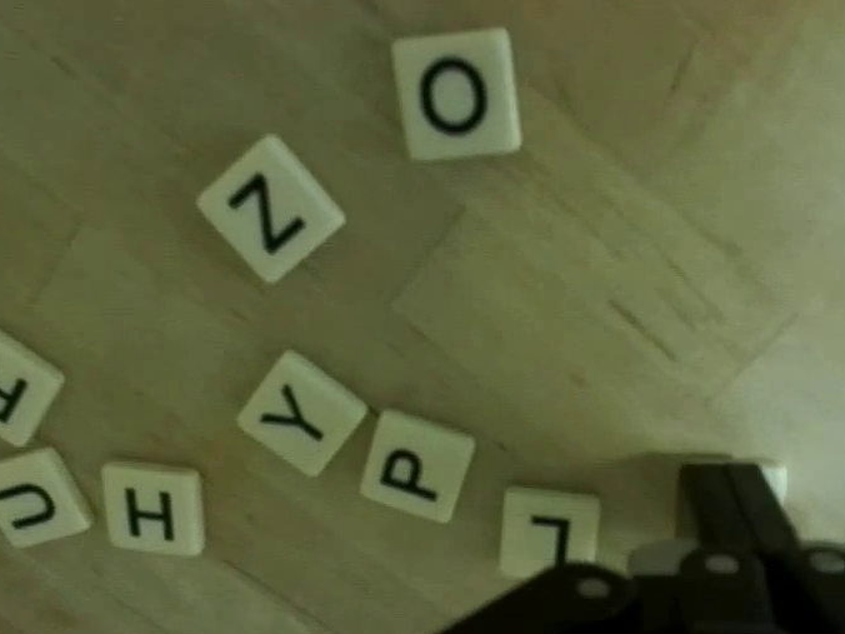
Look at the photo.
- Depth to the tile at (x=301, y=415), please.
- ~17.2 cm
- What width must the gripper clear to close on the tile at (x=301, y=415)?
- ~1.9 cm
